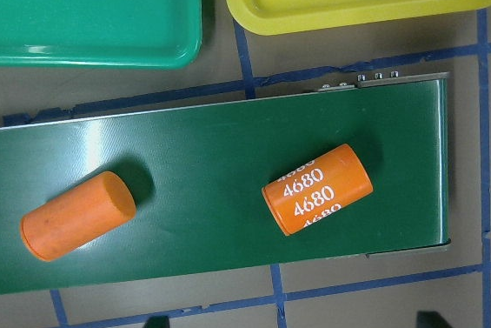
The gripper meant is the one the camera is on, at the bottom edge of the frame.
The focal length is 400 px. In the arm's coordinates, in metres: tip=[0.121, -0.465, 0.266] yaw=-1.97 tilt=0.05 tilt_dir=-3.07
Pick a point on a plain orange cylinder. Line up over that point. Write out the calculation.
Plain orange cylinder: at (99, 204)
Where the gripper would land: (270, 212)
Error right in the image ≈ -0.140 m
Error up in the image ≈ 0.010 m
Image right, in the arm's axes = (cos(yaw), sin(yaw)) = (cos(-1.97), sin(-1.97)) = (-0.389, -0.921)
Image up, in the arm's axes = (-sin(yaw), cos(yaw)) = (0.921, -0.389)
Move = error right · image right + error up · image up = -0.140 · (-0.389, -0.921) + 0.010 · (0.921, -0.389) = (0.064, 0.125) m
Goal = tip + move = (0.121, -0.465) + (0.064, 0.125) = (0.185, -0.340) m
Distance to move = √(0.064² + 0.125²) = 0.140 m
Lined up before moving (within 0.02 m)? 0.140 ≥ 0.02, so no
